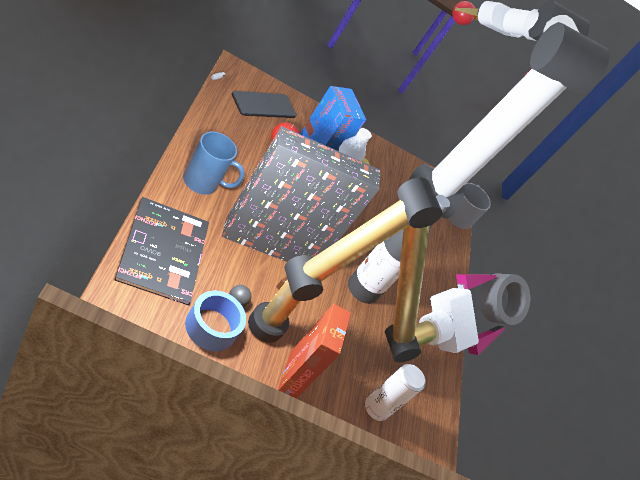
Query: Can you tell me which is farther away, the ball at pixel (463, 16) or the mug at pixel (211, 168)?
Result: the ball
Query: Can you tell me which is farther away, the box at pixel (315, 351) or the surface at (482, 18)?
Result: the surface at (482, 18)
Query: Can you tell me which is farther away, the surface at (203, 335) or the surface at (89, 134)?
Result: the surface at (89, 134)
